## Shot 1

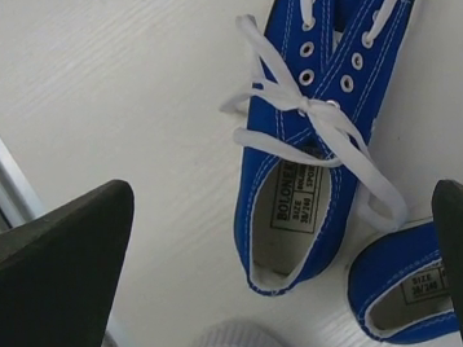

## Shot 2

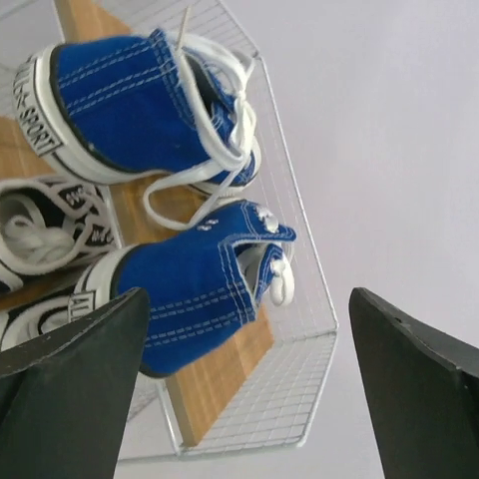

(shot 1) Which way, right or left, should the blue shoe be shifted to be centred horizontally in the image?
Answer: Left
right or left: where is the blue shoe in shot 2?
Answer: Left
